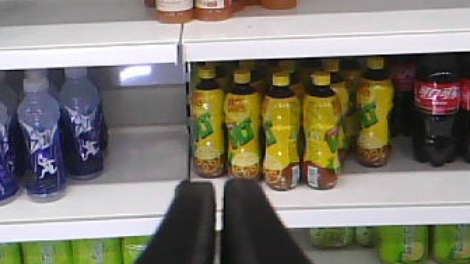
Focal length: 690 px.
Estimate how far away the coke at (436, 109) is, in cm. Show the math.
Actual size ≈ 7.2 cm
Edges: (416, 109), (458, 110)
Apparent size = √((458 - 416)² + (110 - 109)²) = 42 px
Depth = focal length · actual size / apparent size = 690 · 7.2 / 42 = 118.3 cm
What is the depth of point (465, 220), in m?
1.144
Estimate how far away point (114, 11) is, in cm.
126.0
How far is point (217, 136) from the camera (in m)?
1.233
